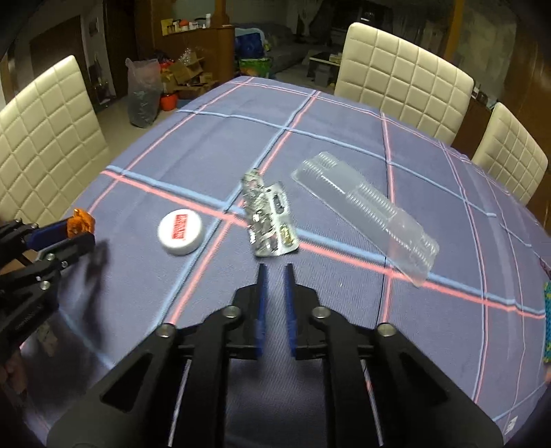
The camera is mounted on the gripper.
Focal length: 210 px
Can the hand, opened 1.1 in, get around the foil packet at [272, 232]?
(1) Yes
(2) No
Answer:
2
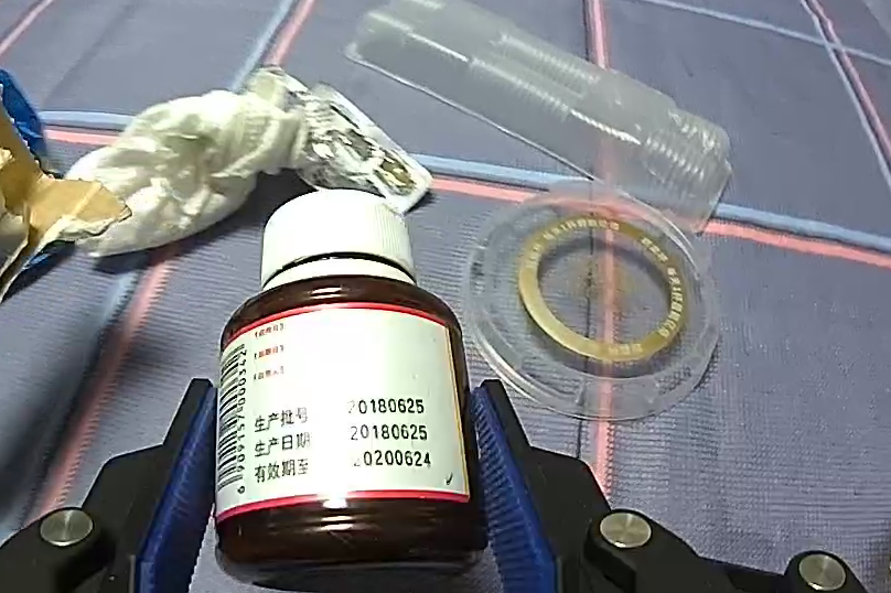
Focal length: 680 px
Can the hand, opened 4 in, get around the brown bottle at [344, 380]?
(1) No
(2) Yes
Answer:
2
